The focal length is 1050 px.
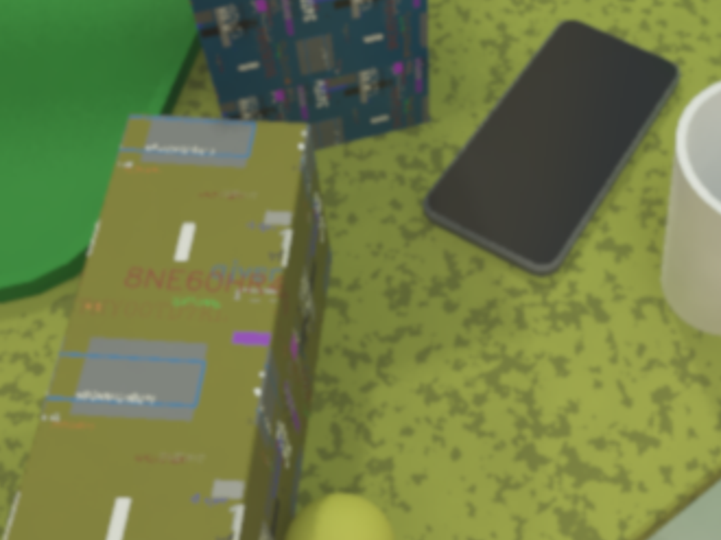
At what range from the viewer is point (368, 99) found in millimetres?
475

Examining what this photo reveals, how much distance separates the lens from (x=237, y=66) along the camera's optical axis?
43.7cm

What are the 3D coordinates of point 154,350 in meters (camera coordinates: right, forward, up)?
(-0.064, 0.341, -0.025)

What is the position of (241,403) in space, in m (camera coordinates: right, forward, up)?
(-0.036, 0.329, -0.041)

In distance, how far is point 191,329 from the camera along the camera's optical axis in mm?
344

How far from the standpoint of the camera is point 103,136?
505mm

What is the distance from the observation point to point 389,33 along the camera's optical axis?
444 mm

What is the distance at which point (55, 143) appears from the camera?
50.5cm

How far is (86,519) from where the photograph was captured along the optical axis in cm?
31.4

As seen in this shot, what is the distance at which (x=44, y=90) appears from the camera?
0.522 meters

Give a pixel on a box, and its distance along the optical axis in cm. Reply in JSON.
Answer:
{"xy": [178, 403], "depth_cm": 33.0}
